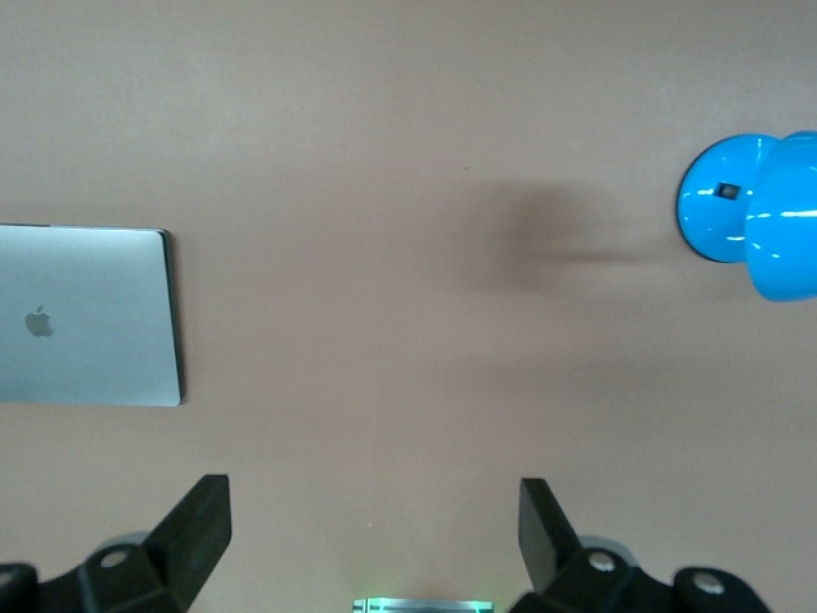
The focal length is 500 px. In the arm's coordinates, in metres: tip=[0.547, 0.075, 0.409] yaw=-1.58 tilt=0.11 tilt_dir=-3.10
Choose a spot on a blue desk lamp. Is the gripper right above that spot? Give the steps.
Blue desk lamp: at (761, 184)
Going straight down, the gripper lands at: (396, 278)
Offset right in the image ≈ 0.245 m
Offset up in the image ≈ 0.098 m
Image right, in the arm's axes = (cos(yaw), sin(yaw)) = (cos(-1.58), sin(-1.58)) = (-0.009, -1.000)
Image up, in the arm's axes = (-sin(yaw), cos(yaw)) = (1.000, -0.009)
Move = offset right × image right + offset up × image up = 0.245 × (-0.009, -1.000) + 0.098 × (1.000, -0.009) = (0.096, -0.246) m
New position = tip + move = (0.547, 0.075) + (0.096, -0.246) = (0.643, -0.171) m
Distance to move = √(0.096² + (-0.246)²) = 0.264 m
Lined up (within 0.02 m)? 0.264 ≥ 0.02, so no
